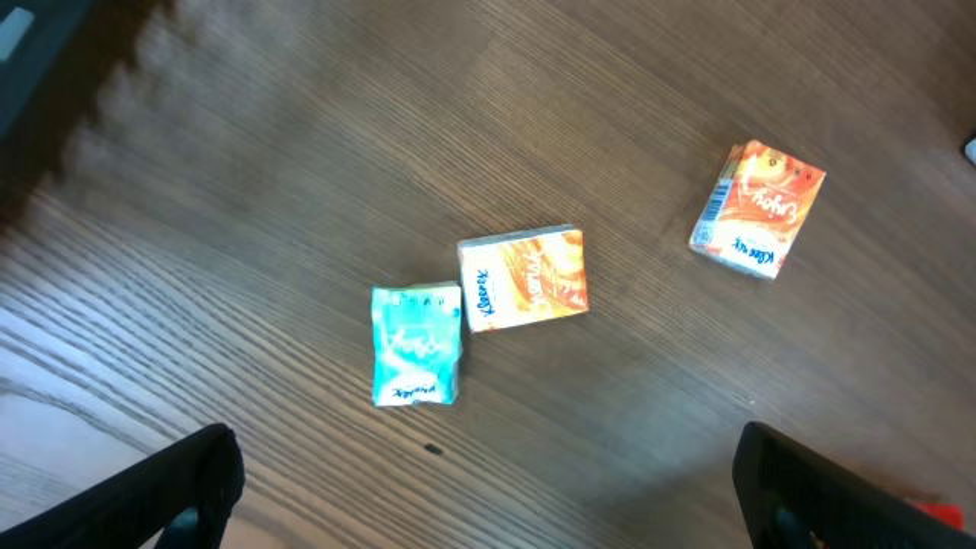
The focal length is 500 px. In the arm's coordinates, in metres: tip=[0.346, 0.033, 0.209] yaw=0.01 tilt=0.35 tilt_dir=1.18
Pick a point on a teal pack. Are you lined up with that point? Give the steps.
Teal pack: pixel (418, 310)
Where the gripper would land: (441, 290)
Offset right in the image: about -0.012 m
Offset up in the image: about -0.010 m
Image right, in the arm's axes = (cos(yaw), sin(yaw)) = (cos(0.01), sin(0.01)) = (1.000, 0.010)
Image up, in the arm's axes = (-sin(yaw), cos(yaw)) = (-0.010, 1.000)
Move = offset right * image right + offset up * image up = -0.012 * (1.000, 0.010) + (-0.010) * (-0.010, 1.000) = (-0.012, -0.010) m
Target = tip + move = (0.346, 0.033) + (-0.012, -0.010) = (0.334, 0.023) m
Distance to move = sqrt((-0.012)^2 + (-0.010)^2) = 0.016 m
Lined up (within 0.02 m)? 0.016 < 0.02, so yes
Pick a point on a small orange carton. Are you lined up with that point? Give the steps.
Small orange carton: pixel (760, 200)
Where the gripper would land: (441, 290)
Offset right in the image: about 0.193 m
Offset up in the image: about 0.052 m
Image right, in the arm's axes = (cos(yaw), sin(yaw)) = (cos(0.01), sin(0.01)) = (1.000, 0.010)
Image up, in the arm's axes = (-sin(yaw), cos(yaw)) = (-0.010, 1.000)
Move = offset right * image right + offset up * image up = 0.193 * (1.000, 0.010) + 0.052 * (-0.010, 1.000) = (0.192, 0.054) m
Target = tip + move = (0.346, 0.033) + (0.192, 0.054) = (0.538, 0.087) m
Distance to move = sqrt(0.192^2 + 0.054^2) = 0.199 m
Lined up (within 0.02 m)? 0.199 >= 0.02, so no
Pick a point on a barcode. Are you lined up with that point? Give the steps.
Barcode: pixel (717, 200)
Where the gripper would land: (441, 290)
Offset right in the image: about 0.175 m
Offset up in the image: about 0.052 m
Image right, in the arm's axes = (cos(yaw), sin(yaw)) = (cos(0.01), sin(0.01)) = (1.000, 0.010)
Image up, in the arm's axes = (-sin(yaw), cos(yaw)) = (-0.010, 1.000)
Move = offset right * image right + offset up * image up = 0.175 * (1.000, 0.010) + 0.052 * (-0.010, 1.000) = (0.174, 0.054) m
Target = tip + move = (0.346, 0.033) + (0.174, 0.054) = (0.520, 0.087) m
Distance to move = sqrt(0.174^2 + 0.054^2) = 0.182 m
Lined up (within 0.02 m)? 0.182 >= 0.02, so no
